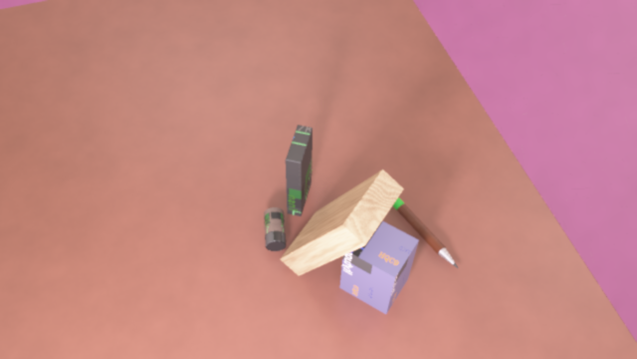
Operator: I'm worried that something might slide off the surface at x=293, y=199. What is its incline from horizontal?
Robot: 90 deg.
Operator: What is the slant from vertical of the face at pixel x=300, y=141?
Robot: 90 deg.
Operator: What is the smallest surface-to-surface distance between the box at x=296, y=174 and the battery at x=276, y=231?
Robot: 0.7 cm.
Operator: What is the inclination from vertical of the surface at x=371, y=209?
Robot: 61 deg.
